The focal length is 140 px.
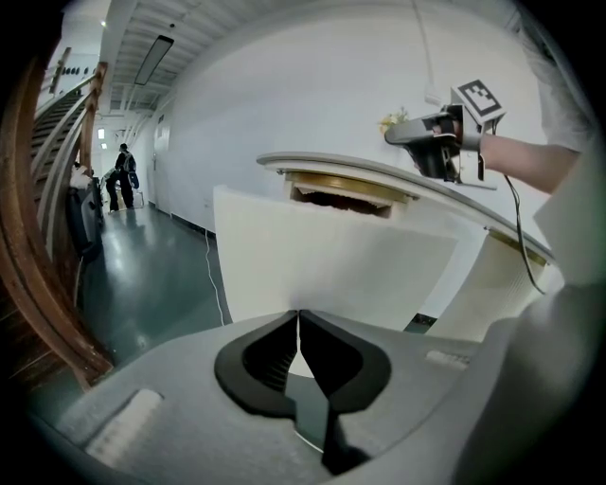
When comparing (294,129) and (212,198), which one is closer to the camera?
(294,129)

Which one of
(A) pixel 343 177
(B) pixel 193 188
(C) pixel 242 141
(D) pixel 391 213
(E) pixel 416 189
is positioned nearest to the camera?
(E) pixel 416 189

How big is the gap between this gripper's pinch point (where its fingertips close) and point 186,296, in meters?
1.01

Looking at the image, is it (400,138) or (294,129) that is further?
(294,129)

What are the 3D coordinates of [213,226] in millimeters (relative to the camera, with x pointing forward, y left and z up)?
(1359, 926, 139)

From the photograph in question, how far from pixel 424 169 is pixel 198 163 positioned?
1.83 meters

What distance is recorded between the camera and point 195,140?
3.848 ft

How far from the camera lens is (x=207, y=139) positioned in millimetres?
1093

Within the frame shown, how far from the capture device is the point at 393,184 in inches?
7.63

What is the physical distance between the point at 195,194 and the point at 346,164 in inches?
70.50

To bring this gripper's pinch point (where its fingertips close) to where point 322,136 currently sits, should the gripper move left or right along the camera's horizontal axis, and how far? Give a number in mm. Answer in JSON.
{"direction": "right", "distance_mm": 112}

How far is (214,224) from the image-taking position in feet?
4.41

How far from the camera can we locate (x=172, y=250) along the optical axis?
1.10 m

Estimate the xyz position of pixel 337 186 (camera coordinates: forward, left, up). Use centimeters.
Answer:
(27.4, -7.2, 10.9)

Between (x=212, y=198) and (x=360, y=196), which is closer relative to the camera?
(x=360, y=196)

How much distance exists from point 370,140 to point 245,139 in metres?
0.89

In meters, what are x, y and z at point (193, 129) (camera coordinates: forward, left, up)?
(1.145, 1.231, 1.264)

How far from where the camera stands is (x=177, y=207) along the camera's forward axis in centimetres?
166.6

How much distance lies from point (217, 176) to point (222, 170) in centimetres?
10.1

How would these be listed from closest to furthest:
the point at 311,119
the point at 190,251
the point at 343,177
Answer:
1. the point at 343,177
2. the point at 311,119
3. the point at 190,251

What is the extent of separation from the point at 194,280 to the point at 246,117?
1.28 metres

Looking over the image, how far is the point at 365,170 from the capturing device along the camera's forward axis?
0.626ft

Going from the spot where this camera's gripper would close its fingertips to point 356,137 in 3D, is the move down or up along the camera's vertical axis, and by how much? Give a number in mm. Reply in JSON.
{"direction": "up", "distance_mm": 610}

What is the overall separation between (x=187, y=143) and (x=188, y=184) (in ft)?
1.67

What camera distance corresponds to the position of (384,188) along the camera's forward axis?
0.846 feet

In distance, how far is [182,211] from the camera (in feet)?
5.31

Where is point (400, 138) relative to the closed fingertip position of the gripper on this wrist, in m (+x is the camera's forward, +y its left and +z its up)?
(0.054, -0.140, 0.207)
